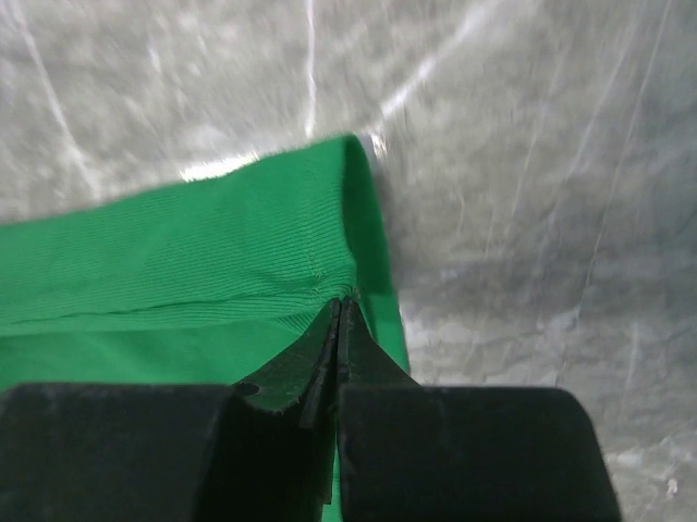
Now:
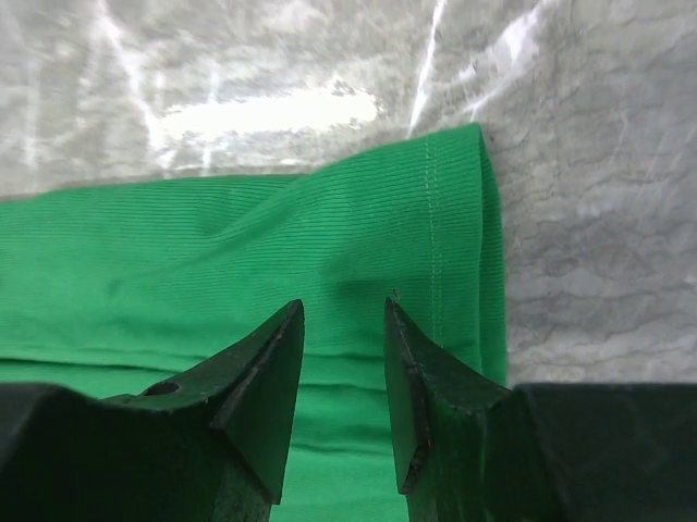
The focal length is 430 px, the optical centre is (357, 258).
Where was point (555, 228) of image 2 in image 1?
[425, 290]
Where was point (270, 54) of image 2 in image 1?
[191, 167]
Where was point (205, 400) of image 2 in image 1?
on the gripper
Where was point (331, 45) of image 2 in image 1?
[234, 157]
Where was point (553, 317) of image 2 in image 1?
[437, 363]
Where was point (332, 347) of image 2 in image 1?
hidden
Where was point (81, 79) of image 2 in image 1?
[55, 192]
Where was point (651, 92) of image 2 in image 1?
[477, 179]
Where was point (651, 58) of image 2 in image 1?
[471, 153]
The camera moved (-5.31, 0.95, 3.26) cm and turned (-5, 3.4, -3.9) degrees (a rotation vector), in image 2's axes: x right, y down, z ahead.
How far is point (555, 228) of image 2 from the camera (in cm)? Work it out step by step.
Match in image 1: (425, 290)
Lens distortion: small
With the camera's turn undone = (425, 290) rotated by (5, -3.4, 3.9) degrees = (398, 256)
Parallax in x = 398 - 555 = -157 px
Pixels from centre = 398 - 357 = 41 px
Depth = (focal length · move right - pixels from centre · move ahead) / parallax = (430 · (-5.31) - 41 · 3.26) / (-157) = (-2283.3 - 133.66) / (-157) = -2416.96 / (-157) = 15.4 cm
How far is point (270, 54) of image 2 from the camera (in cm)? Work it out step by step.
Match in image 1: (191, 167)
Lens distortion: small
With the camera's turn undone = (191, 167) rotated by (5, -3.4, 3.9) degrees = (165, 111)
Parallax in x = 165 - 270 = -105 px
Pixels from centre = 165 - 357 = -192 px
Depth = (focal length · move right - pixels from centre · move ahead) / parallax = (430 · (-5.31) - (-192) · 3.26) / (-105) = (-2283.3 - (-625.92)) / (-105) = -1657.38 / (-105) = 15.8 cm
